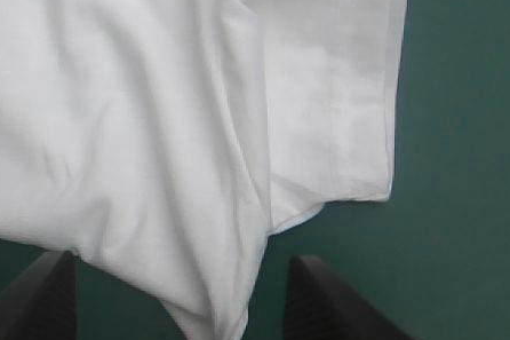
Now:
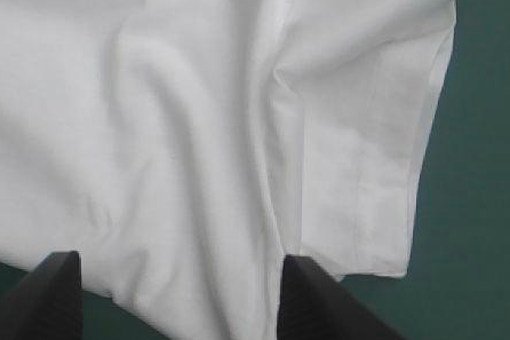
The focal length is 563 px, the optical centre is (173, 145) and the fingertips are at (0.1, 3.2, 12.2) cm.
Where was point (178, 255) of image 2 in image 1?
[144, 202]
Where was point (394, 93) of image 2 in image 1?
out of view
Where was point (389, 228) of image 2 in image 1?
[366, 148]
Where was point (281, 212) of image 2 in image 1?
[245, 138]
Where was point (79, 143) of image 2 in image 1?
[29, 95]
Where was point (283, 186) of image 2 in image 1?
[244, 110]
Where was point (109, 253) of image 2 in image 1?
[70, 207]
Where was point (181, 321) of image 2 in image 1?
[151, 269]
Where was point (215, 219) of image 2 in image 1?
[178, 157]
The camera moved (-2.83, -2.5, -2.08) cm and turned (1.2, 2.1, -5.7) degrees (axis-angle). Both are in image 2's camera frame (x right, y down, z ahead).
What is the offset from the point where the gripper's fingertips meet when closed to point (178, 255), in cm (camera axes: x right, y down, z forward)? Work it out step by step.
In image 1: (144, 202)
Lens distortion: small
Corrected for the turn = (144, 202) rotated by (-1.2, -2.1, 5.7) degrees = (117, 210)
Shift in x = 117 - 178 = -61 px
Pixels from centre = 117 - 173 = -56 px
Depth = (focal length * move right - pixels from centre * move ahead) / shift = (563 * (-2.83) - (-56) * (-2.08)) / (-61) = (-1593.29 - 116.48) / (-61) = -1709.77 / (-61) = 28.0 cm
Right of the camera = (x - centre x) * depth / focal length = (178 - 173) * 28.0 / 563 = 0.2 cm
Down from the camera = (y - centre y) * depth / focal length = (255 - 145) * 28.0 / 563 = 5.5 cm
Offset = (right, down, depth) - fingertips = (0.2, 5.5, 28.0) - (0.1, 3.2, 12.2) = (0.1, 2.3, 15.8) cm
Would closing now pinch that exact spot? no
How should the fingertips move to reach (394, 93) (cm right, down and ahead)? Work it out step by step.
In image 1: out of view, so can't triangulate
Depth by eye: about 27.6 cm
Right of the camera = (x - centre x) * depth / focal length = (394 - 173) * 27.6 / 563 = 10.8 cm
Down from the camera = (y - centre y) * depth / focal length = (93 - 145) * 27.6 / 563 = -2.5 cm
Offset = (right, down, depth) - fingertips = (10.8, -2.5, 27.6) - (0.1, 3.2, 12.2) = (10.7, -5.7, 15.4) cm
Would closing now pinch that exact spot? no
